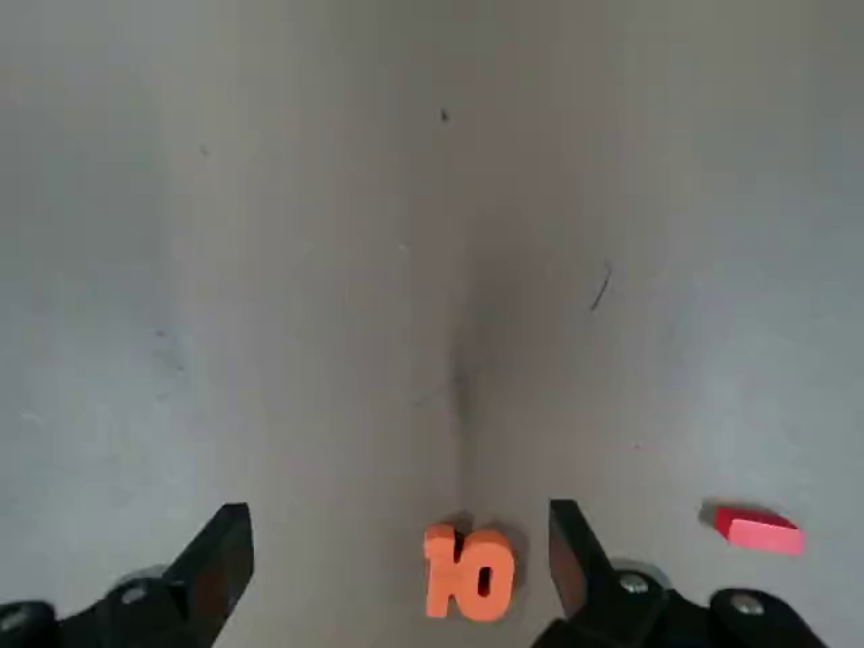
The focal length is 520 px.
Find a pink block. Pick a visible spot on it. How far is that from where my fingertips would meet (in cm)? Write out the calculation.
Where the fingertips would meet: pixel (405, 509), depth ≈ 15.6 cm
Pink block: pixel (751, 529), depth ≈ 22.0 cm
Ahead = object depth − fingertip depth = 22.0 − 15.6 = 6.4 cm
Right of the fingertips ≈ 14.4 cm
Down from the fingertips ≈ 3.2 cm
Distance = √(ahead² + right² + down²) = √(6.4² + 14.4² + 3.2²) = 16.1 cm
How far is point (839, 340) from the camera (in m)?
0.223
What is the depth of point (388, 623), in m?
0.240
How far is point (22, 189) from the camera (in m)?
0.224
